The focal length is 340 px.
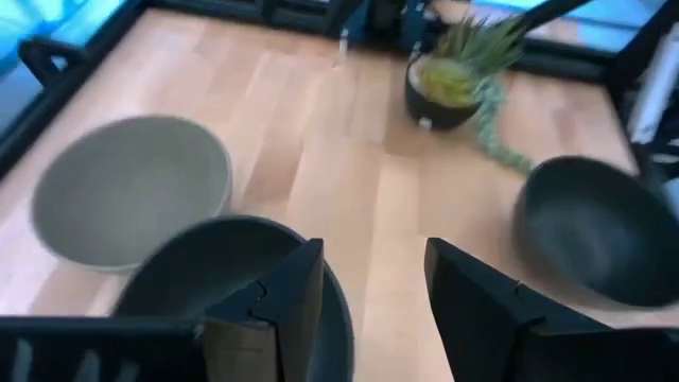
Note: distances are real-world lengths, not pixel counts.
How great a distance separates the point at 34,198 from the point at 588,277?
1.623 ft

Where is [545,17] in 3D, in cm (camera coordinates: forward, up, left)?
(45.8, 23.8, -27.4)

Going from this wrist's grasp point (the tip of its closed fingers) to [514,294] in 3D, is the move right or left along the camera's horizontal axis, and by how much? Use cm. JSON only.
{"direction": "right", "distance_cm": 2.4}

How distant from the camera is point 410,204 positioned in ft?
1.255

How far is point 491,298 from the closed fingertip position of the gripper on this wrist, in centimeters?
4.7

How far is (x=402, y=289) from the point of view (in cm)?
33.0

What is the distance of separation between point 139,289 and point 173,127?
6.61 inches

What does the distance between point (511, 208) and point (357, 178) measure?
0.182 meters

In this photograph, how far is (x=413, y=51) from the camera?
1.673 feet

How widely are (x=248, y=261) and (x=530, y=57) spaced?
530mm

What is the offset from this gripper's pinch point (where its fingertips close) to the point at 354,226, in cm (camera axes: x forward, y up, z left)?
(25.1, -1.5, -0.3)

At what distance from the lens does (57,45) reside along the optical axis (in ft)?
1.352

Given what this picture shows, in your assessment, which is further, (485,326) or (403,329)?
(403,329)

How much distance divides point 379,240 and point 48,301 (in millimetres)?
301

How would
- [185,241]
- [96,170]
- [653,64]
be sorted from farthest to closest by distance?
[653,64] > [96,170] > [185,241]

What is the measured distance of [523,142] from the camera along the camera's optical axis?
0.451m

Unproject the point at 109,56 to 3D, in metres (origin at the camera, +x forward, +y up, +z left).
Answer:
(0.463, 0.187, 0.317)

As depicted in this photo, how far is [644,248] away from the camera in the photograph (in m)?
0.328

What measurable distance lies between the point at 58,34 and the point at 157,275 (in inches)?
16.73

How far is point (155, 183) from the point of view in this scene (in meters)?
0.341

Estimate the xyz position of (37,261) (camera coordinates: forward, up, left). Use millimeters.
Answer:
(308, -61, 277)

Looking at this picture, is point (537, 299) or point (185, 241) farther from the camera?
point (185, 241)

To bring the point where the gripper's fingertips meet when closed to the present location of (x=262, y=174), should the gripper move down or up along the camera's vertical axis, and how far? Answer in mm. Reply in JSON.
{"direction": "up", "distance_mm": 41}

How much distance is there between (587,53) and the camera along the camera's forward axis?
54.4 cm

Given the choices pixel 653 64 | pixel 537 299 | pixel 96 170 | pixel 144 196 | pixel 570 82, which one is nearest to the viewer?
pixel 537 299

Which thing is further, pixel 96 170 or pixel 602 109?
pixel 602 109

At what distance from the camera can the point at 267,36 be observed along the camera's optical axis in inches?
20.49
